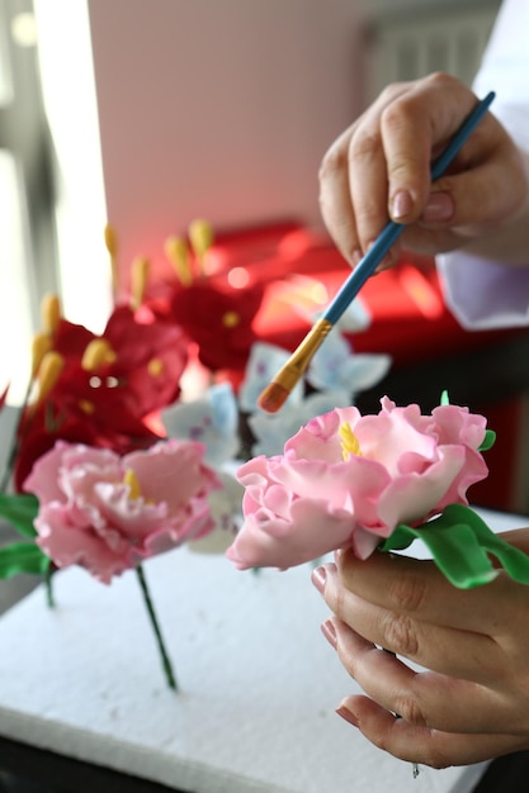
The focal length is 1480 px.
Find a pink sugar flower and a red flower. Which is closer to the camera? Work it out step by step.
Pink sugar flower: pixel (354, 483), depth ~ 49.5 cm
Red flower: pixel (104, 386), depth ~ 75.4 cm
Depths: 49.5 < 75.4
Closer to the camera: pink sugar flower
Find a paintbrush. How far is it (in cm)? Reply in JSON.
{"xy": [357, 279], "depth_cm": 66.0}
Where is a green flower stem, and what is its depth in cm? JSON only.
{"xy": [156, 630], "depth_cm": 70.0}
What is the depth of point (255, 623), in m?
0.75
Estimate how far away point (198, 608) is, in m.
0.77
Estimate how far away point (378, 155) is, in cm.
77.2
